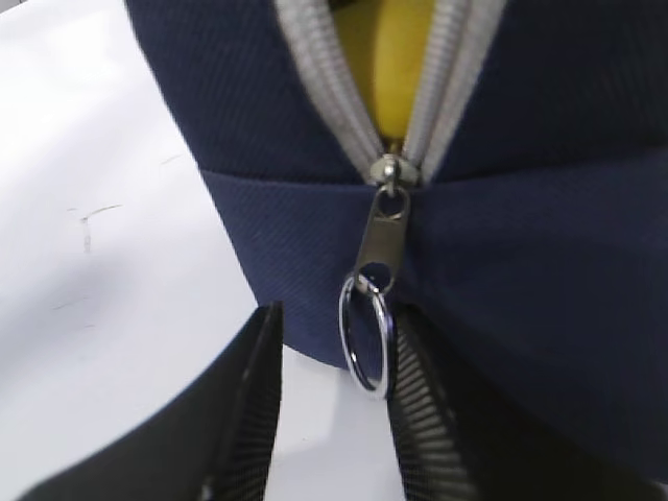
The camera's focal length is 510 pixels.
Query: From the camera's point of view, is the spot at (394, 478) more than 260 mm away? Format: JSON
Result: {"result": false}
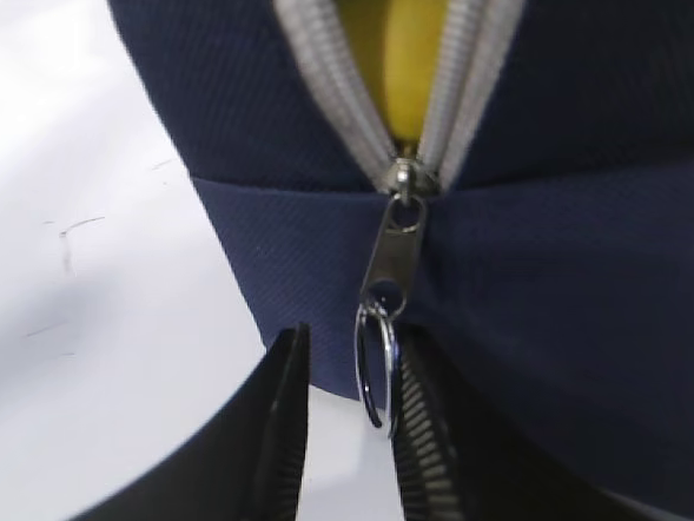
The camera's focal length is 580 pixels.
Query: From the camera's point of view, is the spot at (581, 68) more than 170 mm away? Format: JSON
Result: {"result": false}
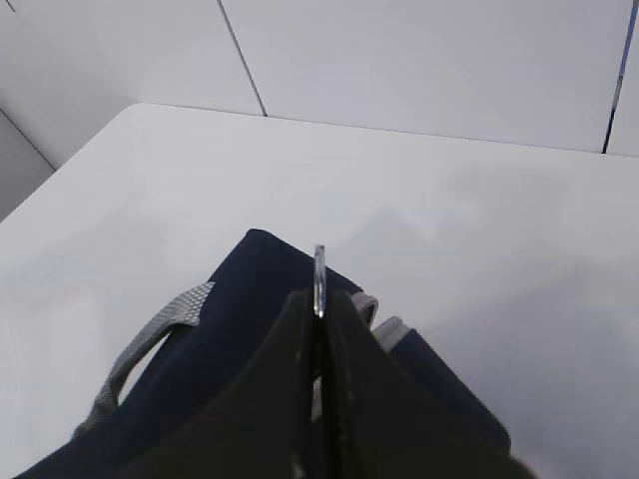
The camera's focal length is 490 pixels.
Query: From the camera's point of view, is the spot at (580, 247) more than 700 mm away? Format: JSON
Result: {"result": false}
